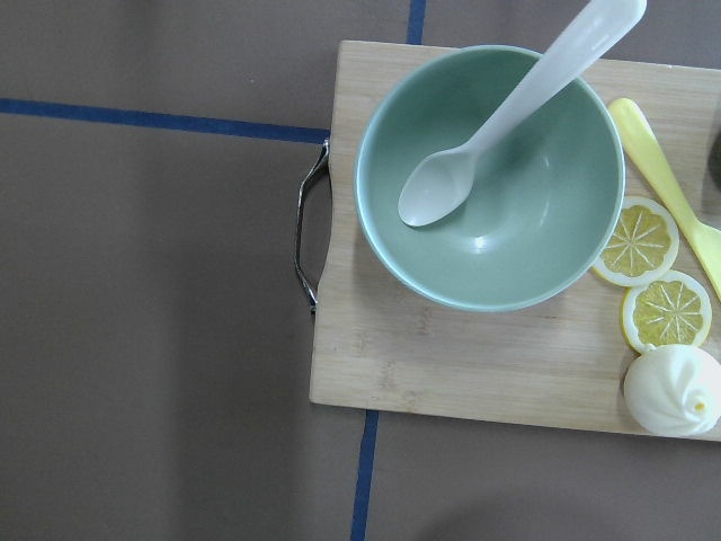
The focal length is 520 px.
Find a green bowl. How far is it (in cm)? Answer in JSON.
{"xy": [534, 224], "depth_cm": 30.6}
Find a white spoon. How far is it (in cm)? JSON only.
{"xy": [439, 185], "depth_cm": 30.5}
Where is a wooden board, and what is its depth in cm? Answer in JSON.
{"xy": [544, 365], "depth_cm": 34.5}
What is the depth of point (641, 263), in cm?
33.7
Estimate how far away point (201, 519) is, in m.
0.372
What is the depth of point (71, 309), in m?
0.368
